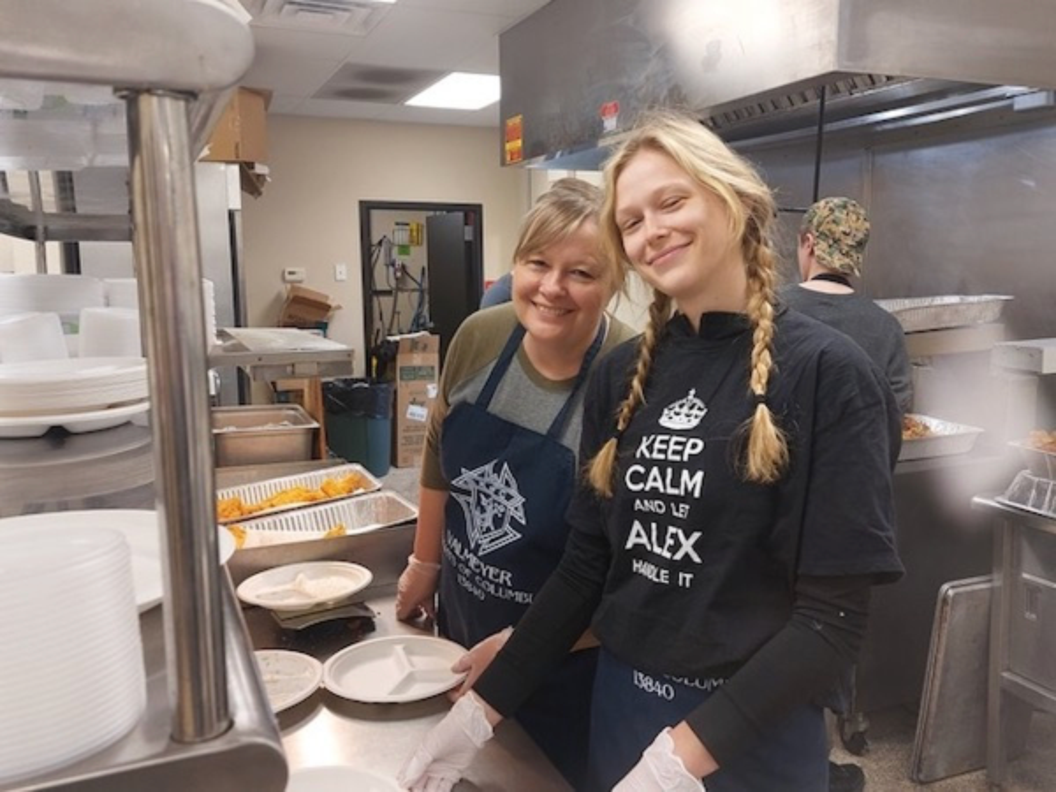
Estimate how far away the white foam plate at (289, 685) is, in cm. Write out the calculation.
Endpoints: (259, 672), (323, 672)
True span ~ 10.0 cm
Span in pixels = 323 - 259 = 64 px
Focal length ~ 860 px
Distance from the camera = focal length * true span / span in pixels = 860 * 10.0 / 64 = 134.4 cm
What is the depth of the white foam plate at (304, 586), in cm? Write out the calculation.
Endpoints: (236, 594), (372, 577)
True span ~ 26.4 cm
Span in pixels = sqrt((372 - 236)**2 + (594 - 577)**2) = 137 px
Distance from the camera = focal length * true span / span in pixels = 860 * 26.4 / 137 = 165.7 cm
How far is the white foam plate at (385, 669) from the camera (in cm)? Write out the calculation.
Endpoints: (322, 674), (462, 675)
True span ~ 22.6 cm
Span in pixels = sqrt((462 - 322)**2 + (675 - 674)**2) = 140 px
Distance from the camera = focal length * true span / span in pixels = 860 * 22.6 / 140 = 138.8 cm
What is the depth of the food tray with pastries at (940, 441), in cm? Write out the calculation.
Endpoints: (904, 419), (982, 431)
True span ~ 24.7 cm
Span in pixels = sqrt((982 - 904)**2 + (431 - 419)**2) = 79 px
Distance from the camera = focal length * true span / span in pixels = 860 * 24.7 / 79 = 268.9 cm
